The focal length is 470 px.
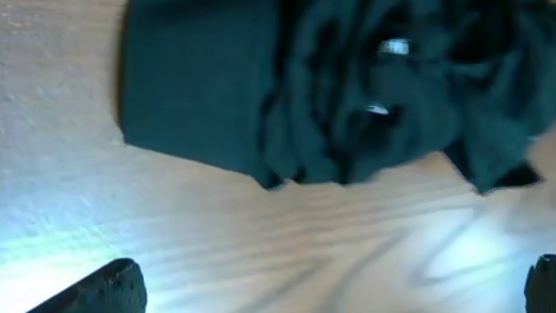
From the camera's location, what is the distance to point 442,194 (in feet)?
1.290

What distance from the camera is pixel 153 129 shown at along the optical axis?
236 millimetres

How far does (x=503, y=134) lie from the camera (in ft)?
1.057

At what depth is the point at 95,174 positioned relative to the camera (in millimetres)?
241

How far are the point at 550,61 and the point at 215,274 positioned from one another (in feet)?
0.892

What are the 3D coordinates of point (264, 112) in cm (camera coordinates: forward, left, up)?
(24.8, 0.6, 2.3)

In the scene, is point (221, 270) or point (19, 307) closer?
point (19, 307)

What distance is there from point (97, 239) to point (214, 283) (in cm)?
7.4

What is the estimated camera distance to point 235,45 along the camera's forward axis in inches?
9.22

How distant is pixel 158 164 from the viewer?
0.842ft

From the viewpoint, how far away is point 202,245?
0.918 feet

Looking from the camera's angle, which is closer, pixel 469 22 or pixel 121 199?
pixel 121 199

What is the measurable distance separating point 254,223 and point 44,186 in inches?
4.58

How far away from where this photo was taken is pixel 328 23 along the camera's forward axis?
0.794 ft

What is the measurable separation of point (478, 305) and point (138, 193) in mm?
361

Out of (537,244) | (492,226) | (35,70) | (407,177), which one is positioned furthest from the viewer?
(537,244)

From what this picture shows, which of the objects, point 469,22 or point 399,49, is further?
point 469,22

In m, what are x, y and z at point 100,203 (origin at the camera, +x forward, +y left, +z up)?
(0.245, 0.085, -0.022)

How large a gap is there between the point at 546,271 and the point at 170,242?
8.44 inches

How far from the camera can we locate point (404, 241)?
37.6 cm

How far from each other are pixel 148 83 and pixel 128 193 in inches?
2.34

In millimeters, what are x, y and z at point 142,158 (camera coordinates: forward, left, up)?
(252, 68, 0)

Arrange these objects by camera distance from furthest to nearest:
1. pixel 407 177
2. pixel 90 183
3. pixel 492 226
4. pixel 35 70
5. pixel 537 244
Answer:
pixel 537 244 → pixel 492 226 → pixel 407 177 → pixel 90 183 → pixel 35 70
